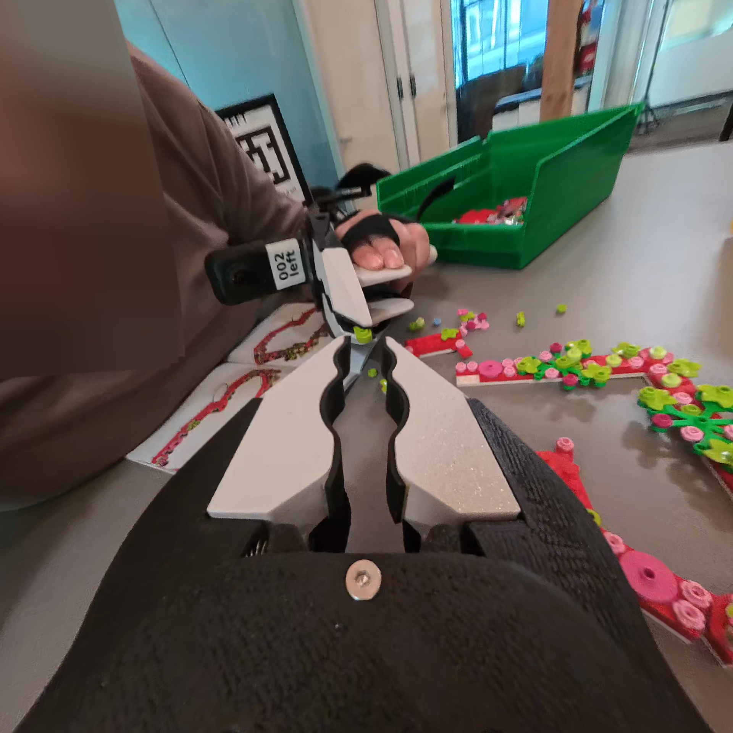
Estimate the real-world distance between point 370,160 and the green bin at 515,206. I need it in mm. Around 2748 mm.
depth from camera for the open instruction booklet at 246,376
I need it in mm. Around 300 mm.
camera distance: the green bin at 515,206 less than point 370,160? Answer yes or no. Yes.
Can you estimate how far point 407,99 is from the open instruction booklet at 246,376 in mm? Around 3518 mm.
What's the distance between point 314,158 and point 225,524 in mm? Around 2729 mm.
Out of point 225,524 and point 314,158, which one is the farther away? Point 314,158.
